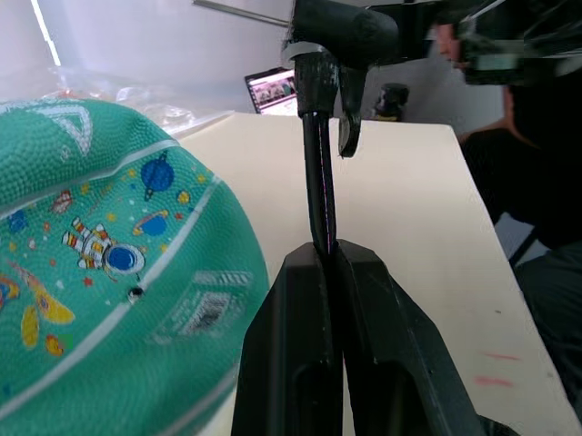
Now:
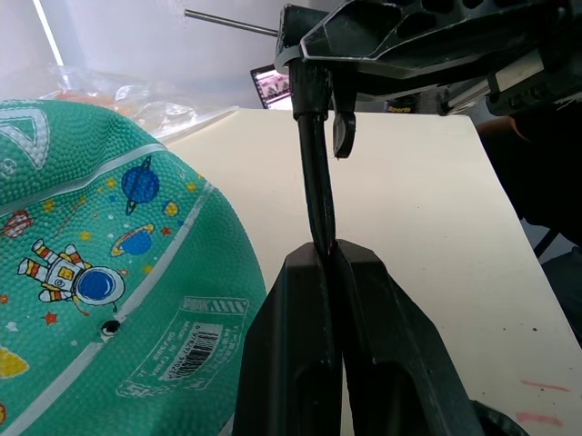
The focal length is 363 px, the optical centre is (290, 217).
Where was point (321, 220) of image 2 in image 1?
on the gripper
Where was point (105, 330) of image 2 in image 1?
[132, 294]
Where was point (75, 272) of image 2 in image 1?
[103, 246]
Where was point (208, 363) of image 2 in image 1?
[219, 323]
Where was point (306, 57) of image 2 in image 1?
moved
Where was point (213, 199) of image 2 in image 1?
[220, 190]
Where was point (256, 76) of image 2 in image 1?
[250, 82]
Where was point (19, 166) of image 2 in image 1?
[71, 153]
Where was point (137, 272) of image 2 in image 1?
[155, 250]
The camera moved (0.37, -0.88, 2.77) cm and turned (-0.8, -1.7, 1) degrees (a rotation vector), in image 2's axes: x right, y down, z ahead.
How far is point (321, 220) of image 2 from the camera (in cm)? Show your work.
Match in image 1: it moves with the camera, so can't triangulate
Depth ≈ 9.0 cm
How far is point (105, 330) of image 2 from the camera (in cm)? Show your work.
Match in image 1: (132, 294)
Lens distortion: small
Corrected for the turn = (132, 294) rotated by (0.8, 1.7, -1) degrees = (146, 290)
Parallax in x = 146 - 105 = 41 px
Pixels from centre = 146 - 290 = -144 px
Depth = (focal length · move right - pixels from centre · move ahead) / parallax = (363 · 0.37 - (-144) · 2.77) / 41 = (134.31 - (-398.88)) / 41 = 533.19 / 41 = 13.0 cm
